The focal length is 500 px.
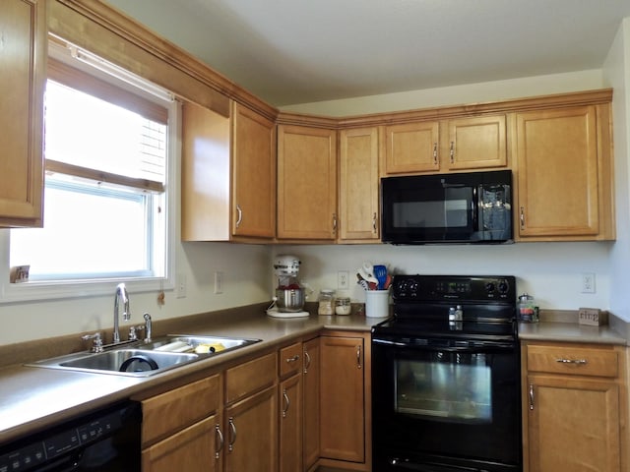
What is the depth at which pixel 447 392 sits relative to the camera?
104 inches

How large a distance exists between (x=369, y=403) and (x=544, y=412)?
0.89m

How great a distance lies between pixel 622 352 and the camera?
7.74 feet

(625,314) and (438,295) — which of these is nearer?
(625,314)

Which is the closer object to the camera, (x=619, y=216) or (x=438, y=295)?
(x=619, y=216)

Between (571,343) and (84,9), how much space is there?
2529mm

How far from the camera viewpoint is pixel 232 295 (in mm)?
3092

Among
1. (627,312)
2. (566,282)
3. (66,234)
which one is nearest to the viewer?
(66,234)

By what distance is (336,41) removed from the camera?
2.61m

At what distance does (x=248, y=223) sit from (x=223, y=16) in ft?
3.43

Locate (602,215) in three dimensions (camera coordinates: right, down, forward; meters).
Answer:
(1.56, -0.11, 2.69)

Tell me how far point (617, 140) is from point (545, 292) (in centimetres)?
96

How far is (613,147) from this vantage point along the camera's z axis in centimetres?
265

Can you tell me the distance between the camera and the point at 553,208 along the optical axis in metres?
2.77

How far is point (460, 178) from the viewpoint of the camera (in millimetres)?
2883

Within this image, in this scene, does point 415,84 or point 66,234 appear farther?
point 415,84

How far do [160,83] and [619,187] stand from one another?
228 centimetres

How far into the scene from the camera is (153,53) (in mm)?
2016

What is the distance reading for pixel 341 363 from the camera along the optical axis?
2816 mm

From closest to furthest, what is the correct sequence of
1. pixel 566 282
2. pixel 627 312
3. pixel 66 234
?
1. pixel 66 234
2. pixel 627 312
3. pixel 566 282

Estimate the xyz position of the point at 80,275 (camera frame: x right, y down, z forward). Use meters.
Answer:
(-0.99, 0.17, 2.09)

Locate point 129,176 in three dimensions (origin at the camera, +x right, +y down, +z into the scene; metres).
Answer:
(-0.88, -0.28, 2.36)

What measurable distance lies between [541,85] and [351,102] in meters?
1.23
